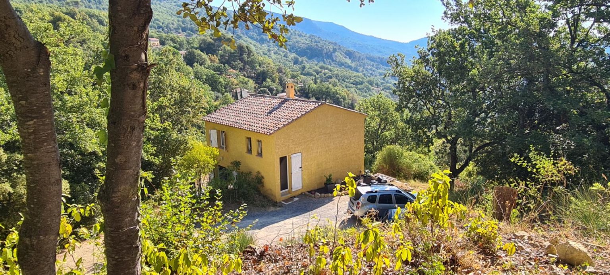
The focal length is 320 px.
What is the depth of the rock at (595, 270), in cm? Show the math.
Edge pixels: (583, 269), (608, 272)
Physical size: about 26.7 cm
Size in pixels = sqrt((608 - 583)^2 + (272 - 269)^2) = 25 px
Depth = focal length * physical size / size in pixels = 320 * 26.7 / 25 = 341.8 cm
